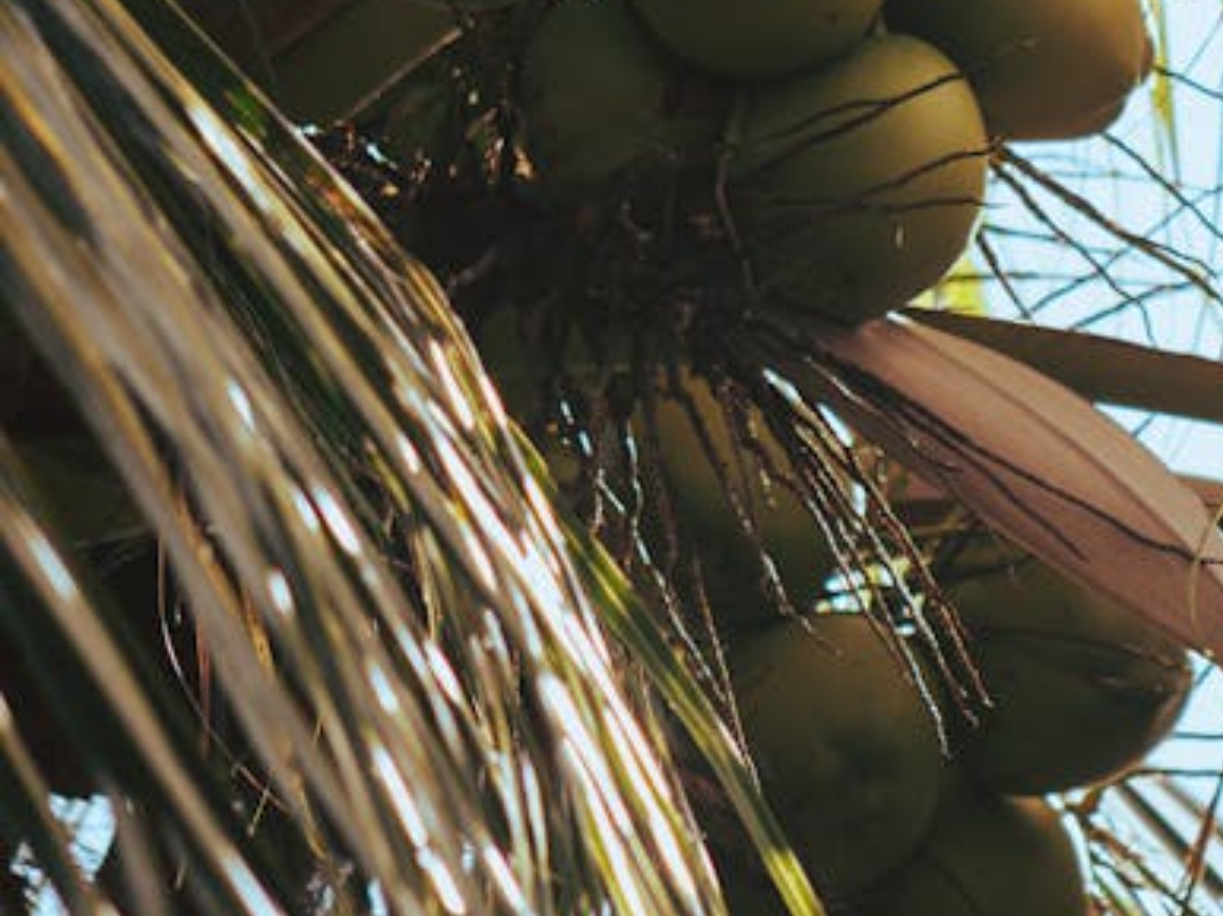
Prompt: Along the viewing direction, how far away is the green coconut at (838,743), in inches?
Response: About 142.2 in.

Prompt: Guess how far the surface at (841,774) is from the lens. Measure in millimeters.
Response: Looks like 3614 mm.

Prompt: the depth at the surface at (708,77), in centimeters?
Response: Its depth is about 341.6 cm.

